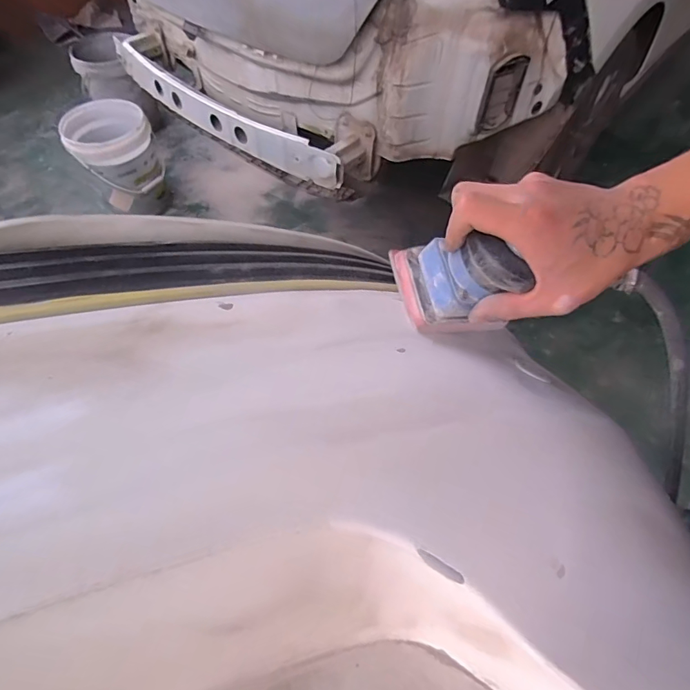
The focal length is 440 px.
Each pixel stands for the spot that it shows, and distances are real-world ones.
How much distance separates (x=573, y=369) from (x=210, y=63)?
4.771 ft

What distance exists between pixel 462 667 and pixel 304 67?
1.193m

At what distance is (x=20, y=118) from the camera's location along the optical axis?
198.3 centimetres

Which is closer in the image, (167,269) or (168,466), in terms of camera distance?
(168,466)

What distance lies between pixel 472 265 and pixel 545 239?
50 mm

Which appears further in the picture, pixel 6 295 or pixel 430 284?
pixel 430 284

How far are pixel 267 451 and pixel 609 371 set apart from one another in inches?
56.58

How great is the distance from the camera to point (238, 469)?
21.0 cm

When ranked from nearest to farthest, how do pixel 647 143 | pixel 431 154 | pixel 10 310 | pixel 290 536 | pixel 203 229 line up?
pixel 290 536, pixel 10 310, pixel 203 229, pixel 431 154, pixel 647 143

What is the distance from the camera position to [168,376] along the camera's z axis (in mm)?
247

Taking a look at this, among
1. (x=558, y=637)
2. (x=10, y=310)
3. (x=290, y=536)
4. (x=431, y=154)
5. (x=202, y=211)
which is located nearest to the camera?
(x=290, y=536)

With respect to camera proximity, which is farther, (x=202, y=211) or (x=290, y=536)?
(x=202, y=211)

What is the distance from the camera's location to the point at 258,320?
0.294 metres

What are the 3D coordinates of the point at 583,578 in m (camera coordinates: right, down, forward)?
(0.137, 0.134, 0.251)

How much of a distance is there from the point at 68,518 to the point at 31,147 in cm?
231.9

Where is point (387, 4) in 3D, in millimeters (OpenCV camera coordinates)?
(89, -702, 902)

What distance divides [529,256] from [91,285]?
29.3 centimetres

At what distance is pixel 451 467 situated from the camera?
0.245 meters

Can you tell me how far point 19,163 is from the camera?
1.853 meters

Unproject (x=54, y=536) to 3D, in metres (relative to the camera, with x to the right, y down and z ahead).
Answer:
(-0.119, 0.078, 0.178)

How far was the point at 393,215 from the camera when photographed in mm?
1702

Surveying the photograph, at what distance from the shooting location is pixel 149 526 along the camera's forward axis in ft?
0.614

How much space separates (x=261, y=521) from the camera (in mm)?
197
